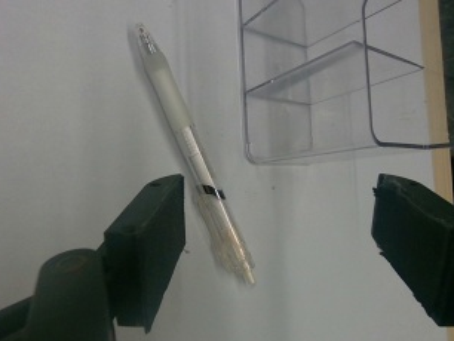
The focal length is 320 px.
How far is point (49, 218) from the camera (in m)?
0.134
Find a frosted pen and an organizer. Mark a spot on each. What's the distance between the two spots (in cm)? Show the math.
Frosted pen: at (232, 254), depth ≈ 18.0 cm
Organizer: at (352, 88), depth ≈ 12.9 cm
Offset across the image ≈ 9.4 cm
Depth offset = 18.0 - 12.9 = 5.1 cm
Total distance = sqrt(offset across the image^2 + depth offset^2) = sqrt(9.4^2 + 5.1^2) = 10.7 cm
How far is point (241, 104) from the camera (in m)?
0.196
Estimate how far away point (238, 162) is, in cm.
19.2
